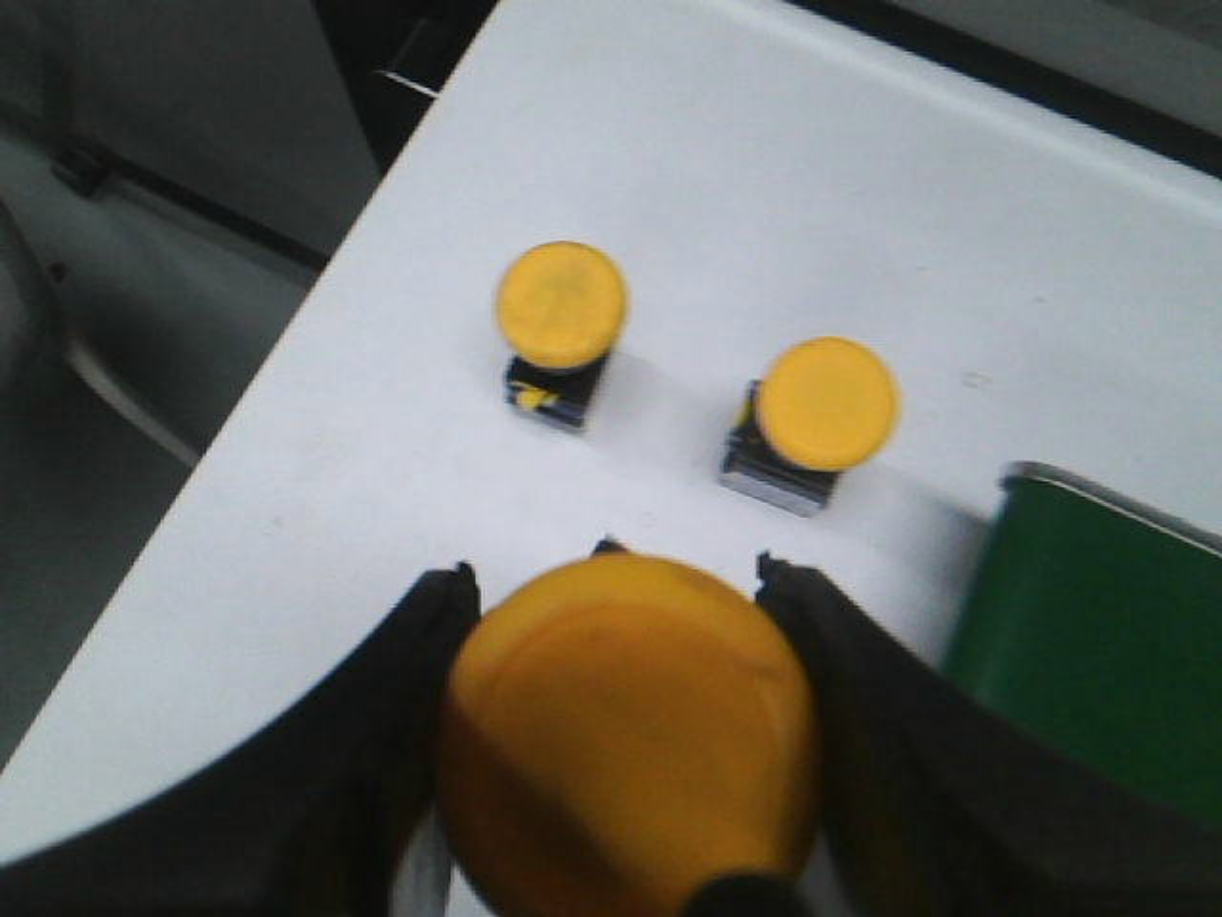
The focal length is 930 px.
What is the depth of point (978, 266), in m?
0.349
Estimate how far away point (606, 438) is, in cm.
32.9
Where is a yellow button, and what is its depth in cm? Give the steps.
Location: (562, 297)
Edge pixels: (497, 305), (625, 305)
Span in pixels = 625 - 497 = 128 px
Real span ~ 3.6 cm
Depth = focal length * real span / span in pixels = 930 * 3.6 / 128 = 26.2 cm
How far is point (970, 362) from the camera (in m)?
0.338
